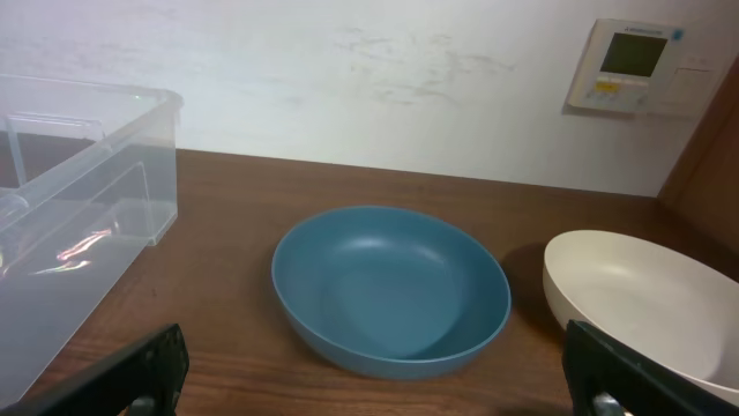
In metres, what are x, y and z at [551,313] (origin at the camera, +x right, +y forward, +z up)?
(0.182, 0.366, -0.105)

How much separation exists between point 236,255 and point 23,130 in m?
0.267

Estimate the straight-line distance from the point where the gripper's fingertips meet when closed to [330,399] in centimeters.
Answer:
19.7

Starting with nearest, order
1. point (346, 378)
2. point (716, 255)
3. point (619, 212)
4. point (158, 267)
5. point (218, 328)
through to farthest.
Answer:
point (346, 378) → point (218, 328) → point (158, 267) → point (716, 255) → point (619, 212)

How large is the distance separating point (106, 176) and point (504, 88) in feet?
1.691

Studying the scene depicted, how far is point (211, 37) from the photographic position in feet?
1.737

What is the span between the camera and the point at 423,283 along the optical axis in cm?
37.8

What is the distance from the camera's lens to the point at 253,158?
0.606m

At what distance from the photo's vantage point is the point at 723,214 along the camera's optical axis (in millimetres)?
549

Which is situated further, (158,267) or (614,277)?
(614,277)

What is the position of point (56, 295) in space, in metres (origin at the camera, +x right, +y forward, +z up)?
(-0.211, 0.252, -0.060)

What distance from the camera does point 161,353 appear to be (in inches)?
3.34

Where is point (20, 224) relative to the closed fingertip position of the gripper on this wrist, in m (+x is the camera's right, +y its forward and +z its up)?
(-0.187, 0.106, 0.025)

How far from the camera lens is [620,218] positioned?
0.570 m

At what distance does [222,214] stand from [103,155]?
0.197 meters

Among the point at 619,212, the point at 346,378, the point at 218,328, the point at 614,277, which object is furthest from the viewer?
the point at 619,212

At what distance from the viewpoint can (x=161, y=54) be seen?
54.0 cm

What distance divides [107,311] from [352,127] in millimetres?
406

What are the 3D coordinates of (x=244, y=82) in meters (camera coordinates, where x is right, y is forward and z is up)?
(-0.183, 0.561, 0.186)

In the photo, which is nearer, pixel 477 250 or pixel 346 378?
pixel 346 378

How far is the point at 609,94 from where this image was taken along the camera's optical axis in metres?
0.554

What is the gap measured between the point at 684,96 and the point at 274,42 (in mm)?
616

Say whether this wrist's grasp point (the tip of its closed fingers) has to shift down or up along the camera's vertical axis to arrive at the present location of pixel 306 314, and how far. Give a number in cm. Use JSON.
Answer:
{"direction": "down", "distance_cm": 5.7}

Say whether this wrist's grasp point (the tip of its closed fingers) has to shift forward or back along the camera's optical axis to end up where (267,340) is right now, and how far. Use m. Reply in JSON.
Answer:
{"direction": "forward", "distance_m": 0.206}

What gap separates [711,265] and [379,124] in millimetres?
489

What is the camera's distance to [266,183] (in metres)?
0.538

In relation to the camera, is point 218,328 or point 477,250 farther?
point 477,250
